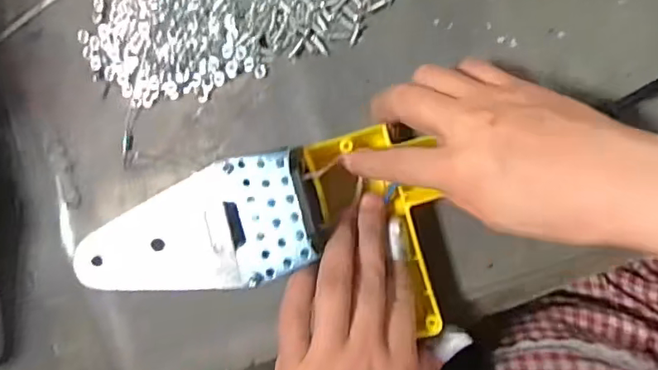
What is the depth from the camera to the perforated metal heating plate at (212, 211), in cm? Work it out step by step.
Opposite edges: (74, 273), (308, 205)
Actual span across the view ~ 13.4 cm
Span in the image = sqrt((308 - 74)**2 + (273 - 205)**2) = 244 px
Focal length ~ 540 px
Depth = focal length * actual span / span in the image = 540 * 13.4 / 244 = 29.7 cm
